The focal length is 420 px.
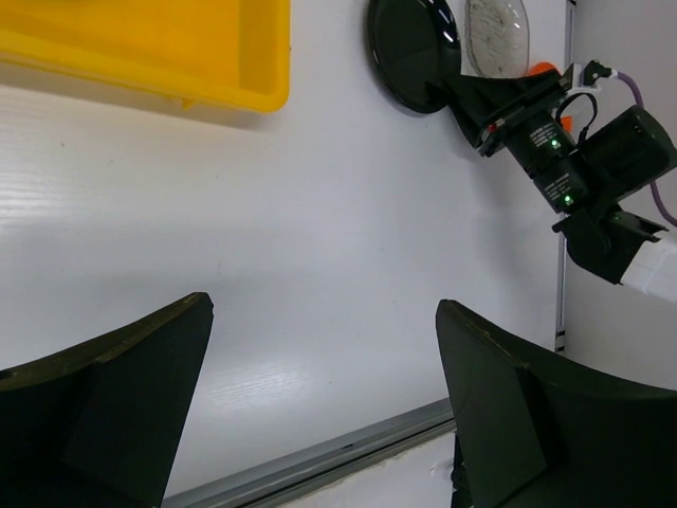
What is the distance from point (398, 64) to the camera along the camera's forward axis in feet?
1.479

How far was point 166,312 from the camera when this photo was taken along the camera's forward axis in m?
0.121

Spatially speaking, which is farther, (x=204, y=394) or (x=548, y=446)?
(x=204, y=394)

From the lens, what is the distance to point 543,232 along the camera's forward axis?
26.70 inches

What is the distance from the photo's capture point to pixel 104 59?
234 millimetres

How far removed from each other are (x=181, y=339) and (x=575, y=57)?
90.3cm

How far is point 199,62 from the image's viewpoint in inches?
12.75

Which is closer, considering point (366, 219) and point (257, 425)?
point (257, 425)

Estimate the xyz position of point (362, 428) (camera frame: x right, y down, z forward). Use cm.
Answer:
(2.6, 18.6, 45.3)

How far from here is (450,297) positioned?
535 millimetres

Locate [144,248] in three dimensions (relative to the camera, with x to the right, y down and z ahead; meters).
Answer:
(-0.145, -0.007, 0.308)

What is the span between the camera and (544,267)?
0.687 metres

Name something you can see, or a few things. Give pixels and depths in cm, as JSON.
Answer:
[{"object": "bin", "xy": [160, 54], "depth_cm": 30.6}]

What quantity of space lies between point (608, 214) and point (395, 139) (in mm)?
231

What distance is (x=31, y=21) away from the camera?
0.851 feet

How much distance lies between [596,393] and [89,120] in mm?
325

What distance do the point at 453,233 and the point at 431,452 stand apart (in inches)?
10.86

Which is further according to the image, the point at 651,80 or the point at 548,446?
the point at 651,80
